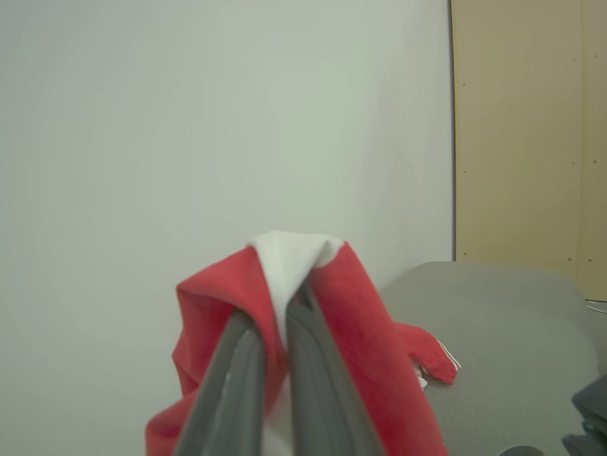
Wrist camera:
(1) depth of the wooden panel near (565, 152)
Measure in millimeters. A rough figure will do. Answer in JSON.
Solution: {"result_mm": 1169}
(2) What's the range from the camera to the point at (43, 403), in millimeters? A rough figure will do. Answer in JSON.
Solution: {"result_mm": 380}
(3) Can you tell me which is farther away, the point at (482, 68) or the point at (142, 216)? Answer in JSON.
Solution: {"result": "point at (482, 68)"}
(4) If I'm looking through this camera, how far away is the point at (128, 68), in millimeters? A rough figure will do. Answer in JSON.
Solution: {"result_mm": 451}
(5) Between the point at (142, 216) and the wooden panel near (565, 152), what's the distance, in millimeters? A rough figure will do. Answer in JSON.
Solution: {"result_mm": 1428}
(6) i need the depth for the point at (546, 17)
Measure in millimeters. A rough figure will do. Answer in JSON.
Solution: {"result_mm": 1120}
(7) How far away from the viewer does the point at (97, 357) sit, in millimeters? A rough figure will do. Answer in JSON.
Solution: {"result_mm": 431}
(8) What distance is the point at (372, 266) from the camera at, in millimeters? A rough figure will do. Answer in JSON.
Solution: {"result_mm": 1011}
